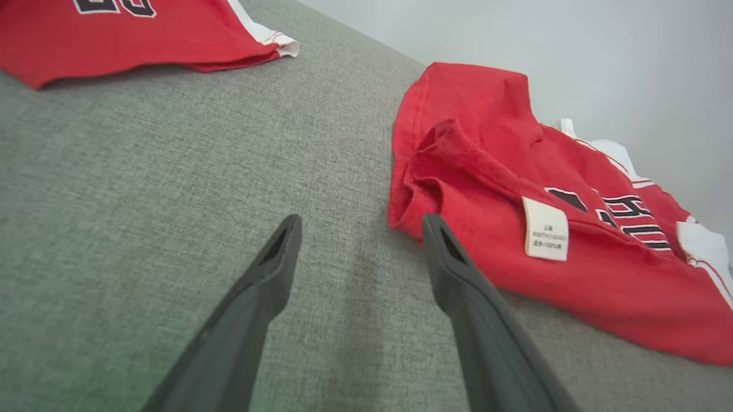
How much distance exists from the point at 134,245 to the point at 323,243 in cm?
6.5

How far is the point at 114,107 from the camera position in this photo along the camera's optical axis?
0.381 ft

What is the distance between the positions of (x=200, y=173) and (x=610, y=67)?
0.694m

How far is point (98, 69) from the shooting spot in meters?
0.116

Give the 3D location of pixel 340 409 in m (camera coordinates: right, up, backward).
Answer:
(-0.009, -0.067, -0.094)

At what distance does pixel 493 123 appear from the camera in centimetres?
23.1

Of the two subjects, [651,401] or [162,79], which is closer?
[162,79]

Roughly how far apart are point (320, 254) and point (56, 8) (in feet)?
0.525

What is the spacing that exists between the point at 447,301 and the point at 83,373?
0.330ft

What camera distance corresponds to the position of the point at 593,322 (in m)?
0.167

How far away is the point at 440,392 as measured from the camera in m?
0.111

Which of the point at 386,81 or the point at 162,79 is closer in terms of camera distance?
the point at 162,79

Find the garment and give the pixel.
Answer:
(582, 271)

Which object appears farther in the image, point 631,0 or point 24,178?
point 631,0

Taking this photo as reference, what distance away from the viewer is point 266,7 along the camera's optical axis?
0.811 ft

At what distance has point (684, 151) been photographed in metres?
0.646

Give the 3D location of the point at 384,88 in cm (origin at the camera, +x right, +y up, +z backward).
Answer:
(1.3, 9.1, -23.3)

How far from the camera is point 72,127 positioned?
0.342 feet
